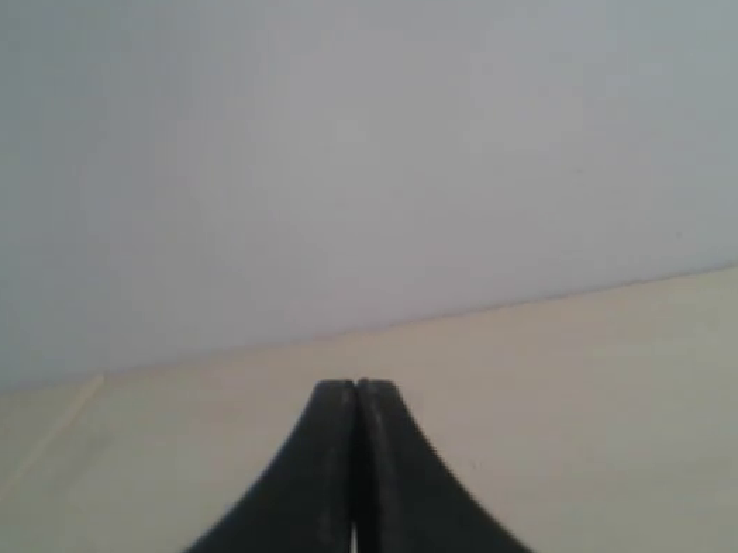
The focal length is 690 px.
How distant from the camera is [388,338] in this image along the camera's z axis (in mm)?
703

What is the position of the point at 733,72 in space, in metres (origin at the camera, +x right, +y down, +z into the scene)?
(0.316, -0.178, 0.607)

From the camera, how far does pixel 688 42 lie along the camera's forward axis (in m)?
0.599

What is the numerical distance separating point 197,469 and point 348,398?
0.489 meters

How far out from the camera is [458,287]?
70.8 cm

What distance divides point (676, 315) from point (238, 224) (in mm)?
414

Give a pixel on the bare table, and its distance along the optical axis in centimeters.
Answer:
(611,404), 51.8 centimeters

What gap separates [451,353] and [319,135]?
23.8 centimetres

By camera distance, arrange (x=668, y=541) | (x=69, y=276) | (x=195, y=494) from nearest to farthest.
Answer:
(x=668, y=541) < (x=195, y=494) < (x=69, y=276)

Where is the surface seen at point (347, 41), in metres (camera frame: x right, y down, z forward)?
(-0.019, -0.209, 0.608)

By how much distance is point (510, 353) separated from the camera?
0.618 m

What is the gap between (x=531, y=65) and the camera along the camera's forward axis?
61.2 centimetres

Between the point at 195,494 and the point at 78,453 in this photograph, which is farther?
the point at 78,453

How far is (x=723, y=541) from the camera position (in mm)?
385

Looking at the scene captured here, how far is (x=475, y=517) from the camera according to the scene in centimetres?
7.8

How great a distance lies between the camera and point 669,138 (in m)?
0.635

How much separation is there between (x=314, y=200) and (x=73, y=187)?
23.8cm

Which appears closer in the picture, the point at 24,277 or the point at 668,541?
the point at 668,541
